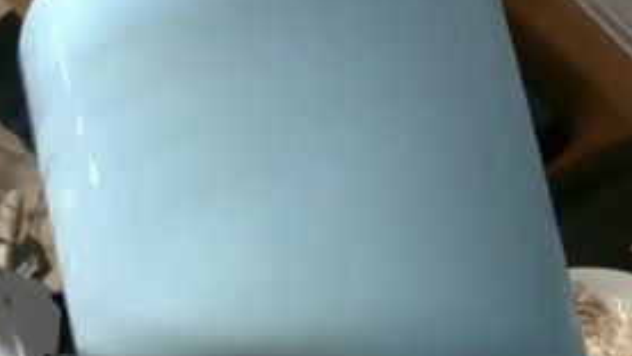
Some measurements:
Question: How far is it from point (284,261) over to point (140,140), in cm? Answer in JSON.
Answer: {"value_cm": 2.2}

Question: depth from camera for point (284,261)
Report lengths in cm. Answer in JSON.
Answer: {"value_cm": 8.0}

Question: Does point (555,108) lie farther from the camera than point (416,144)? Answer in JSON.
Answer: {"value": true}

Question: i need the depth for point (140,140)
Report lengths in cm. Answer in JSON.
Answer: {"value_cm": 8.5}

